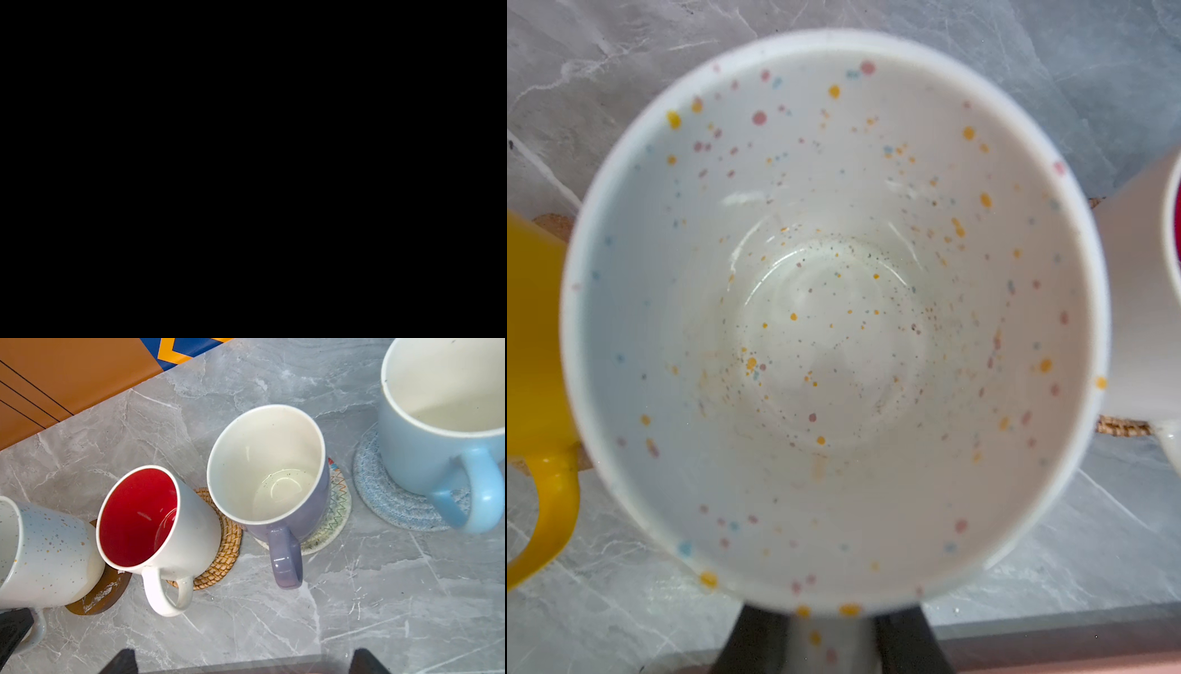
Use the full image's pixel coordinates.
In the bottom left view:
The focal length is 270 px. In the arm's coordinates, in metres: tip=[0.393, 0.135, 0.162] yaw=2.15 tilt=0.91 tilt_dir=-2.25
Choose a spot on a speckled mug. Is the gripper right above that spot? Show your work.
Speckled mug: pixel (18, 555)
Where the gripper would land: (311, 640)
Offset right in the image ≈ -0.197 m
Offset up in the image ≈ 0.059 m
Image right, in the arm's axes = (cos(yaw), sin(yaw)) = (cos(2.15), sin(2.15)) = (-0.547, 0.837)
Image up, in the arm's axes = (-sin(yaw), cos(yaw)) = (-0.837, -0.547)
Move = offset right * image right + offset up * image up = -0.197 * (-0.547, 0.837) + 0.059 * (-0.837, -0.547) = (0.058, -0.197) m
Target = tip + move = (0.393, 0.135) + (0.058, -0.197) = (0.451, -0.062) m
Length of the move = sqrt(0.058^2 + (-0.197)^2) = 0.205 m
Lined up (within 0.02 m)? 0.205 >= 0.02, so no
